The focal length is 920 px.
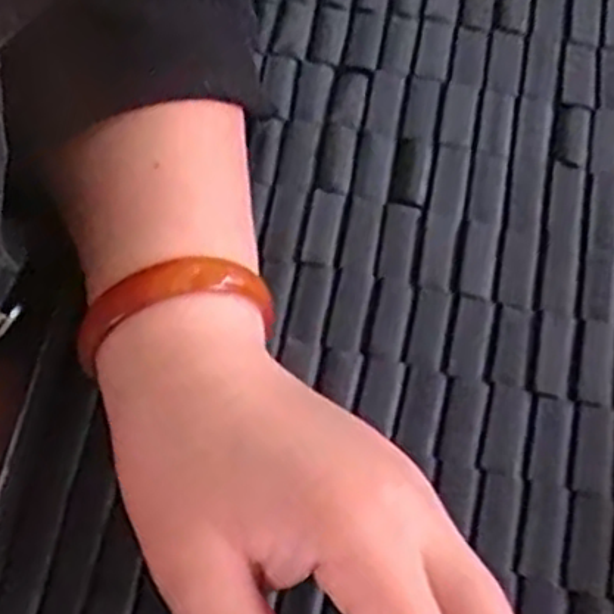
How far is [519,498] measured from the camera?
330 mm

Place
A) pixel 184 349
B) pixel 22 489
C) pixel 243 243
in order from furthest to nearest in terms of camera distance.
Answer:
pixel 22 489
pixel 243 243
pixel 184 349

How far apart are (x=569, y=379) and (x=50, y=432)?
186mm

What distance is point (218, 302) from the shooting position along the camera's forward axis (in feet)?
0.884

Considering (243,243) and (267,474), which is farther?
(243,243)

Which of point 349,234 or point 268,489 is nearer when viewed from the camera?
point 268,489

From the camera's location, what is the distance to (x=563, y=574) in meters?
0.324

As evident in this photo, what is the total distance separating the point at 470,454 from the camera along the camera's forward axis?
33.5 centimetres

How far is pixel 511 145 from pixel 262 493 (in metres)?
0.208

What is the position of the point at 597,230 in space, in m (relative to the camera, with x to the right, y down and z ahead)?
(0.111, -0.030, 0.370)

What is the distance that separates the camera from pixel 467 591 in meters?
0.234

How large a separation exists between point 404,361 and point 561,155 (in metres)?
0.111

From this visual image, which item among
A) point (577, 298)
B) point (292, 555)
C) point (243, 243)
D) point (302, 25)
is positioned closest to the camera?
point (292, 555)

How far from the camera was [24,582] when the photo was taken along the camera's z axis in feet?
1.007

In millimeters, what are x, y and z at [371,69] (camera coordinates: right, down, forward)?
(27, -101, 391)

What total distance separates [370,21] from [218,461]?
236 millimetres

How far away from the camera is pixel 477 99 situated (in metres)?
0.391

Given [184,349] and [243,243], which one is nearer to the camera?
[184,349]

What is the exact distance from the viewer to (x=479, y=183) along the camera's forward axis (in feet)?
1.229

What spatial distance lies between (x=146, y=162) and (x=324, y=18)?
0.515 ft

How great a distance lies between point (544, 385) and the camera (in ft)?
1.126

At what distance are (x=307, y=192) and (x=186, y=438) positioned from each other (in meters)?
0.150

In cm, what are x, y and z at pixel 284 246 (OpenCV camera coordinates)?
(-0.9, -2.4, 35.7)
